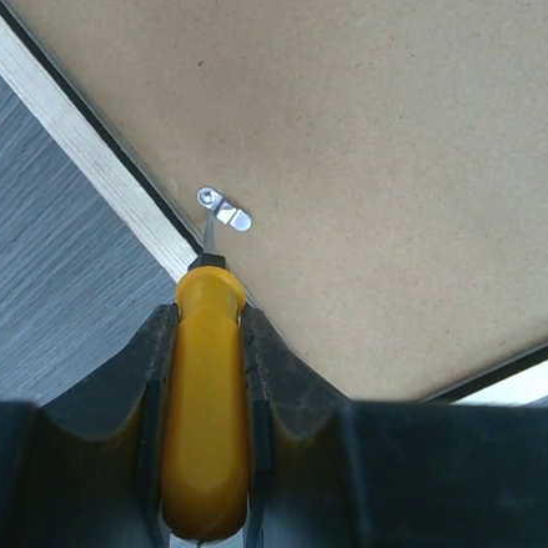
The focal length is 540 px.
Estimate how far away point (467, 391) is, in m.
0.219
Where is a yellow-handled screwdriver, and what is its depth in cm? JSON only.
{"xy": [206, 442], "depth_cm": 9.3}
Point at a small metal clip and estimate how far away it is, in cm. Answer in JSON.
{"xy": [232, 216], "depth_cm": 21.0}
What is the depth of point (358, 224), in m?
0.202
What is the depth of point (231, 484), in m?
0.088
